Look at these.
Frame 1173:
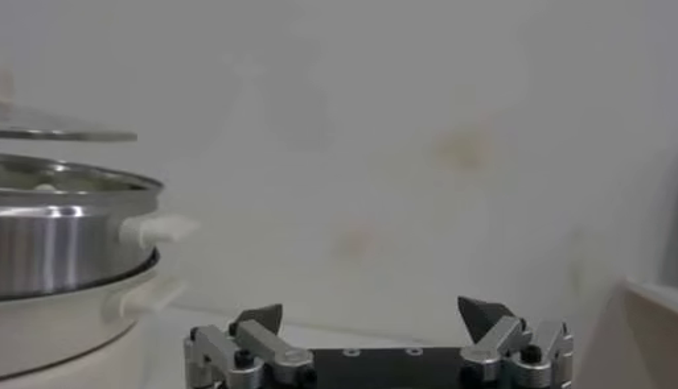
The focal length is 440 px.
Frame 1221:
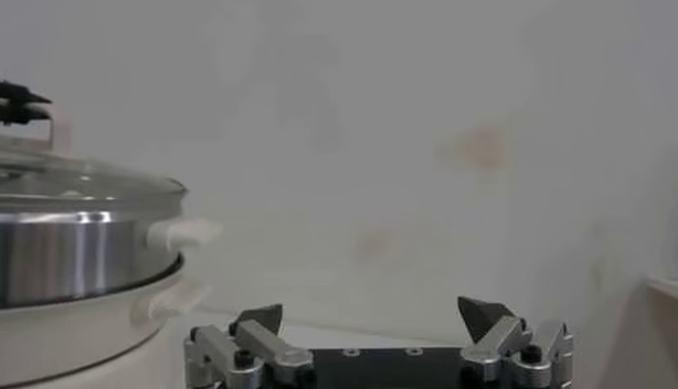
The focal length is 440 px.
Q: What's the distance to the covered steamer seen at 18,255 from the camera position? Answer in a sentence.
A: The depth is 28.5 centimeters.
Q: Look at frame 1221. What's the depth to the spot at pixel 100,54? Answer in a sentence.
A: Its depth is about 72.0 centimeters.
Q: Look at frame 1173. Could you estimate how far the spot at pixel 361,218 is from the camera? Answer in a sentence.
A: It's roughly 69.7 centimeters from the lens.
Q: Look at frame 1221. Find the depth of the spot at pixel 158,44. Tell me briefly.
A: Maybe 71.7 centimeters.
